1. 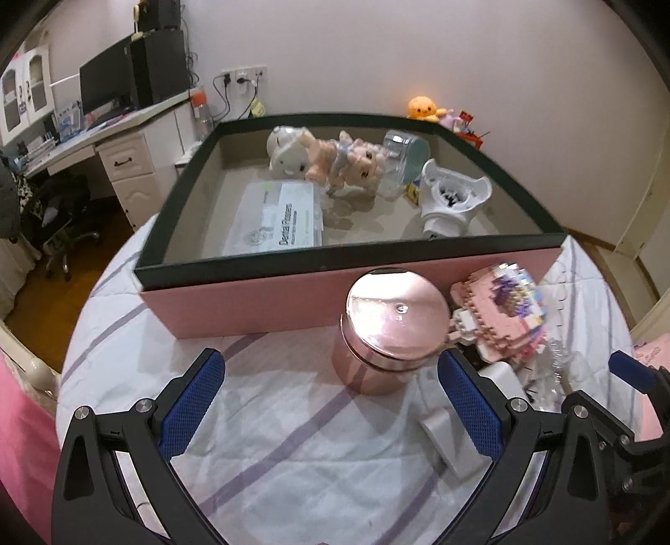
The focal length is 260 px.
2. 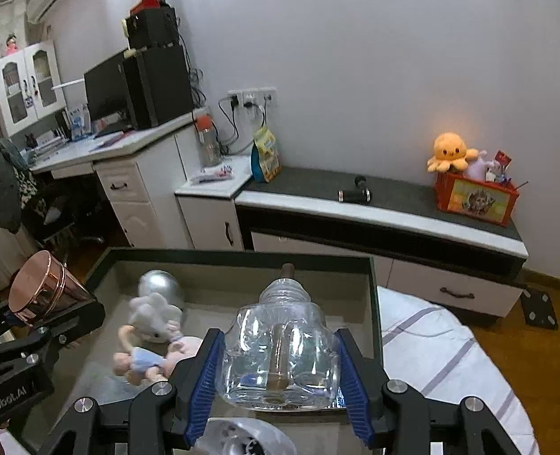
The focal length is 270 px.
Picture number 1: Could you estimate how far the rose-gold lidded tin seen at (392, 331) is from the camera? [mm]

94 millimetres

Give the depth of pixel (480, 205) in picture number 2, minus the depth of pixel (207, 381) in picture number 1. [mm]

760 millimetres

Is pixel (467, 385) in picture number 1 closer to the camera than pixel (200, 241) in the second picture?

yep

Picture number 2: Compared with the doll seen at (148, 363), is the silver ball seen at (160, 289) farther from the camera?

yep

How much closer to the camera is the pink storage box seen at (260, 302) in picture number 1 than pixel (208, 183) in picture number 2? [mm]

1054 millimetres

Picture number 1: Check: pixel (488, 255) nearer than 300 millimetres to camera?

yep

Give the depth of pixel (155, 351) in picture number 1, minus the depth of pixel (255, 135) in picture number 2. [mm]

-1022 millimetres

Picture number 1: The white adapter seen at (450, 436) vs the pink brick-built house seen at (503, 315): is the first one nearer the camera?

yep

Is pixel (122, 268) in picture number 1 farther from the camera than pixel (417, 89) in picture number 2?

nope

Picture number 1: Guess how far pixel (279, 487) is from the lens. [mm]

87 millimetres

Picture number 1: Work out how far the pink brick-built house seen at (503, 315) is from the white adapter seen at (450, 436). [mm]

65 millimetres

